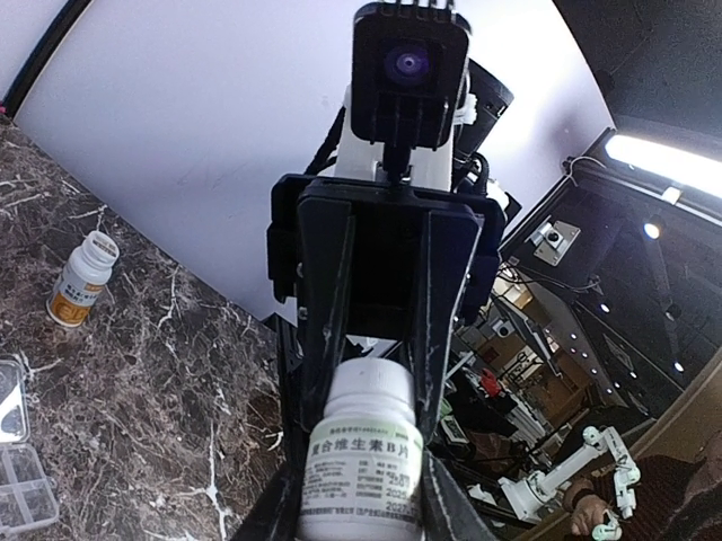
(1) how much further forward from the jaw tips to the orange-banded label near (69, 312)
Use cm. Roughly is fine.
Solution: The remaining forward travel before the fingers are even with the orange-banded label near (69, 312) is 22 cm.
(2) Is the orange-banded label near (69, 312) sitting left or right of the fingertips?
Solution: Measured against the claw, the orange-banded label near (69, 312) lies left.
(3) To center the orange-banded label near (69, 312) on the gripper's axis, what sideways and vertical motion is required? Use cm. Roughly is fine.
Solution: In the gripper's frame, pointing the fingers straight at the orange-banded label near (69, 312) calls for a shift of 30 cm left and 9 cm down.
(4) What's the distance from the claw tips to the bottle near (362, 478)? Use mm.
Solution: The Euclidean distance from the gripper fingertips to the bottle near (362, 478) is 21 mm.
